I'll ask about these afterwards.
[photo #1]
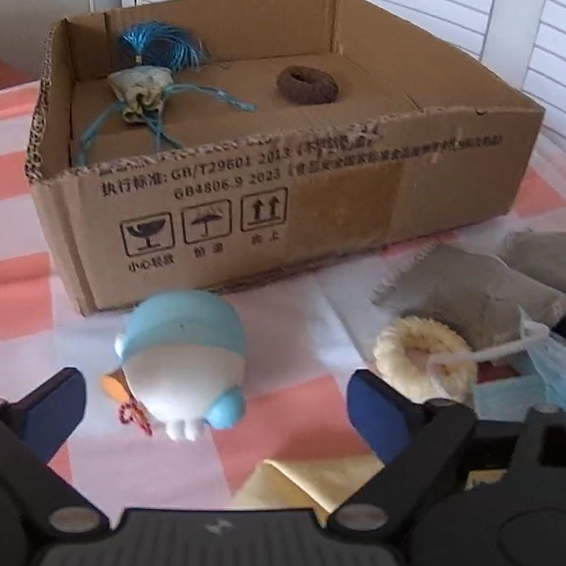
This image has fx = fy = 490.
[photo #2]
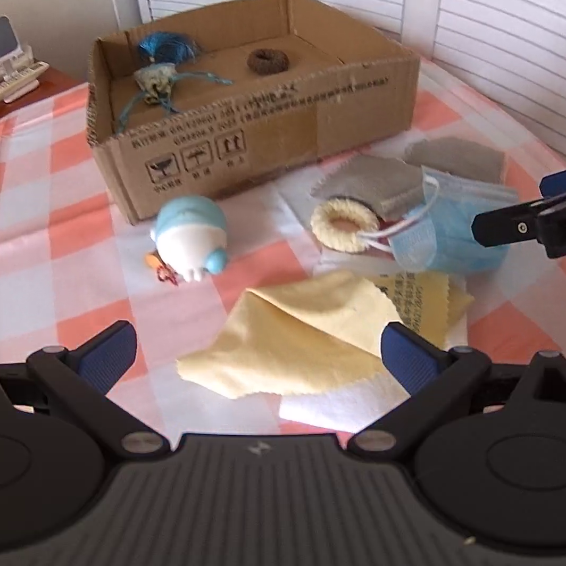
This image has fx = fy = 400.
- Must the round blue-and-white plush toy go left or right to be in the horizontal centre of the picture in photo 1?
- Right
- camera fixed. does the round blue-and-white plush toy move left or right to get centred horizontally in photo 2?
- Right
